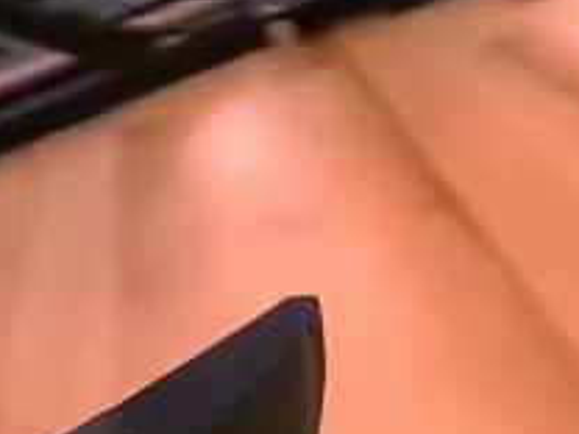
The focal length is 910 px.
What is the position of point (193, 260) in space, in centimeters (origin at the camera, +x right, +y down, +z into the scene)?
(-3.7, 1.7, 39.0)

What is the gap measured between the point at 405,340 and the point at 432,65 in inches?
8.44

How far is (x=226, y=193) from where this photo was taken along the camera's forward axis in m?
0.43

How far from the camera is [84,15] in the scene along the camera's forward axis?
0.57 metres

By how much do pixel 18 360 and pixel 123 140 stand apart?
18.2cm

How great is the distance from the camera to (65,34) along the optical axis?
566mm

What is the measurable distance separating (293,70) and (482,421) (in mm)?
317

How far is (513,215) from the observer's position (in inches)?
12.88

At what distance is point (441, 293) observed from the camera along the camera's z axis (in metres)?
0.31

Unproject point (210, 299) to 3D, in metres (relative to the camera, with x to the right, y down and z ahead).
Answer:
(-0.028, 0.031, 0.360)

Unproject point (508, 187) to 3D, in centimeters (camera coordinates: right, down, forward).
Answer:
(8.5, -1.1, 34.5)

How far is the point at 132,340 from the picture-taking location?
14.06 inches

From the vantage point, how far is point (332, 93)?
1.584ft

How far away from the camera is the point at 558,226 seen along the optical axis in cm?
31.1

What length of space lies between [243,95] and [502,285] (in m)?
0.26

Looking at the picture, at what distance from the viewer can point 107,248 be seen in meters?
0.43

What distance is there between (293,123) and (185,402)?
1.295 feet
